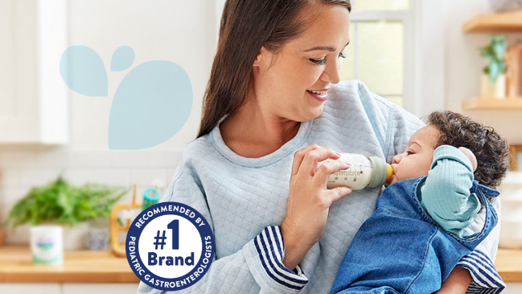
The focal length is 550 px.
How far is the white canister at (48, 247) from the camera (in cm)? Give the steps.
Edges: (46, 225), (46, 264)
Real size ≈ 11.8 cm
Size in pixels = 264 - 225 = 39 px
Depth = focal length · real size / size in pixels = 550 · 11.8 / 39 = 166.4 cm
